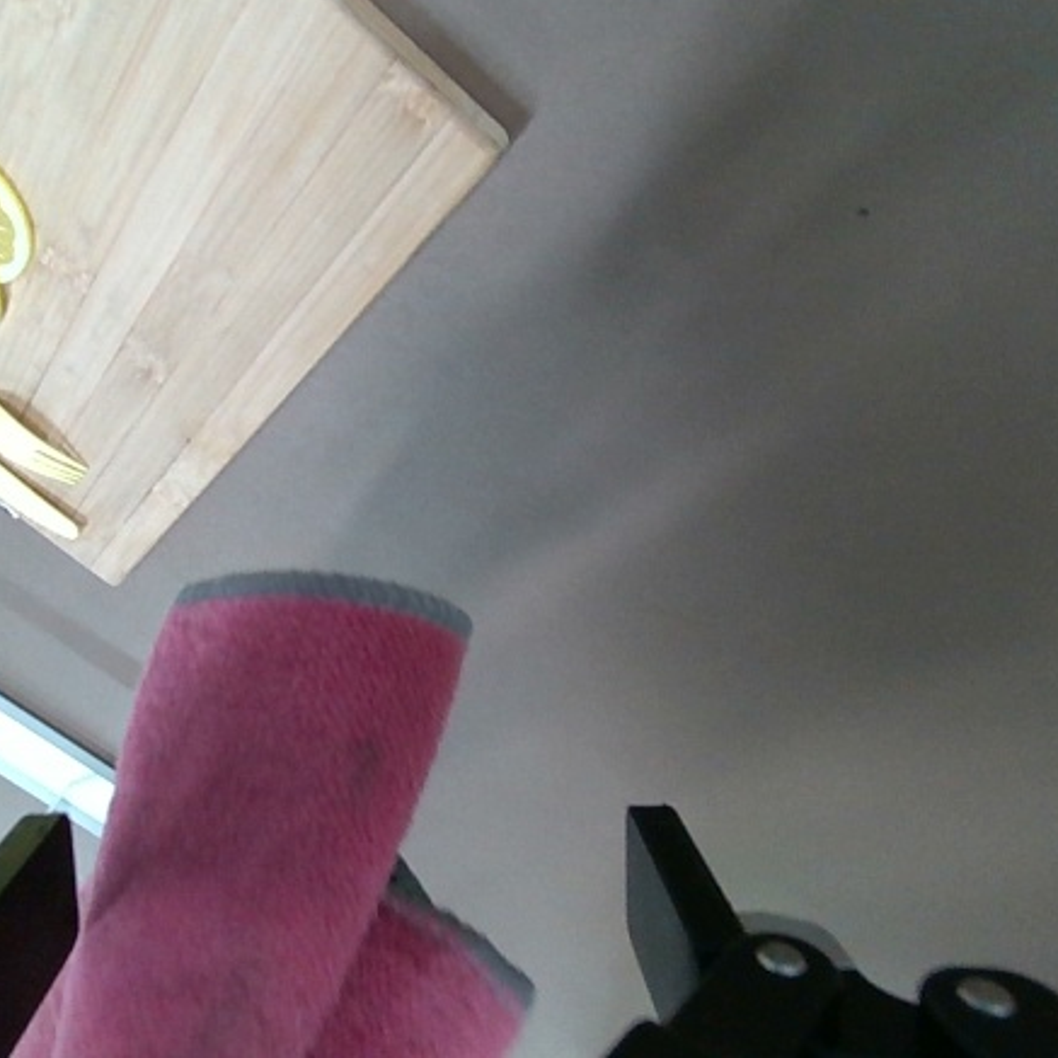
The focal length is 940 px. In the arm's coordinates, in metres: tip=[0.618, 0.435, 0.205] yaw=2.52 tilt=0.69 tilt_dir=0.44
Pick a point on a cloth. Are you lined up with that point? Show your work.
Cloth: at (272, 829)
Spot straight below the gripper: (355, 821)
Error right in the image ≈ -0.012 m
Error up in the image ≈ 0.004 m
Image right, in the arm's axes = (cos(yaw), sin(yaw)) = (cos(2.52), sin(2.52)) = (-0.813, 0.582)
Image up, in the arm's axes = (-sin(yaw), cos(yaw)) = (-0.582, -0.813)
Move = error right × image right + error up × image up = -0.012 × (-0.813, 0.582) + 0.004 × (-0.582, -0.813) = (0.007, -0.010) m
New position = tip + move = (0.618, 0.435) + (0.007, -0.010) = (0.625, 0.425) m
Length of the move = √(0.007² + (-0.010)²) = 0.012 m
Lined up (within 0.02 m)? 0.012 < 0.02, so yes
